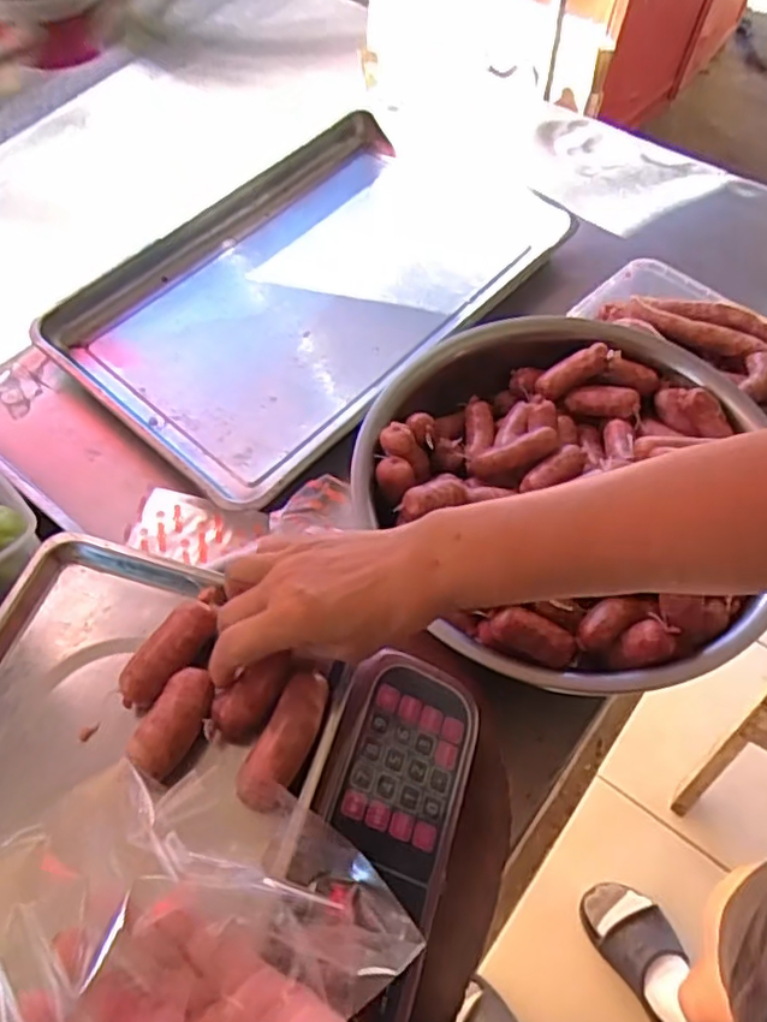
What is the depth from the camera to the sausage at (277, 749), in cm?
42.7
